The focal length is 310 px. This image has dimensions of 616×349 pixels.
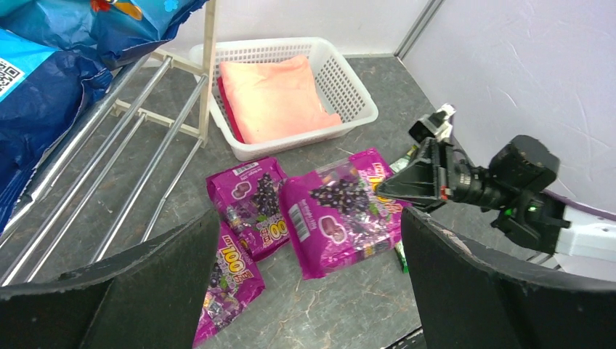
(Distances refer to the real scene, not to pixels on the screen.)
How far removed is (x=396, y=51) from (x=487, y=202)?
75.6 cm

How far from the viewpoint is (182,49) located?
0.718 meters

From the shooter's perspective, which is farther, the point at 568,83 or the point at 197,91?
the point at 568,83

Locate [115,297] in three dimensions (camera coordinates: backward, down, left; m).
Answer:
(-0.071, 0.028, 0.045)

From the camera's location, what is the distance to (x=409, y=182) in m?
0.431

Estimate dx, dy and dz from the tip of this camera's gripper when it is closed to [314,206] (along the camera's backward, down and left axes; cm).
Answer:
(-25.5, 2.1, -0.4)

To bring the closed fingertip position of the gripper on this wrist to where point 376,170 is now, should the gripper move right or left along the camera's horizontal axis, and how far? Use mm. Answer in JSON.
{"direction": "right", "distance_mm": 91}

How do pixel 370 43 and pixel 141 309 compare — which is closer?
pixel 141 309

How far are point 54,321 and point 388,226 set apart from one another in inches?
15.06

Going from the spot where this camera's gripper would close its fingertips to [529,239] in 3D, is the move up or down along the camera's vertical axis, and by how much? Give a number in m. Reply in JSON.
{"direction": "down", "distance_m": 0.069}

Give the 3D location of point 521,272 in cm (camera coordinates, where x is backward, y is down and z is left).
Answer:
(-7.5, 2.3, -5.0)

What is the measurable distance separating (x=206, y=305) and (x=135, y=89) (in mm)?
465

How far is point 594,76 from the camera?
0.648 metres

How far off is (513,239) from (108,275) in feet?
1.645

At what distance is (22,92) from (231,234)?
37.2 cm

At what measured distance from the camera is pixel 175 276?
3.99 inches

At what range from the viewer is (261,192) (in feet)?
1.792

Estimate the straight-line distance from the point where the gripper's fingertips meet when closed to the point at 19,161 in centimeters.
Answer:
15.4

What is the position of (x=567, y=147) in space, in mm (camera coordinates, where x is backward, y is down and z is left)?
(-715, -64, -586)

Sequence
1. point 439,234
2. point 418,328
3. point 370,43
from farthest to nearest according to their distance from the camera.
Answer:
point 370,43
point 418,328
point 439,234

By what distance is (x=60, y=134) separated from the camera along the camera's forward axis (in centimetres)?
18.3

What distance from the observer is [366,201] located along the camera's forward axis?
416 millimetres

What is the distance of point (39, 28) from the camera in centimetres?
20.8

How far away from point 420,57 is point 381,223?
797mm

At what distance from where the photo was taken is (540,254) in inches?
30.93

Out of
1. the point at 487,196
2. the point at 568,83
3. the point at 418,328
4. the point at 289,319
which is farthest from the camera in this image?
the point at 568,83

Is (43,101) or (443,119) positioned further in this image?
(443,119)
